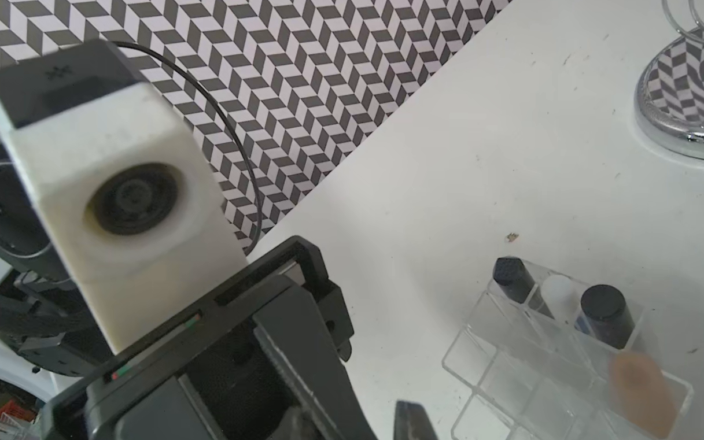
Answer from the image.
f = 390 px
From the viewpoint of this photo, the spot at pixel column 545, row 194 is 0.361 m away.
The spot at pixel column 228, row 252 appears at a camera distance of 0.134 m.
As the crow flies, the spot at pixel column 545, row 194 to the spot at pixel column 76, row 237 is 0.365 m.
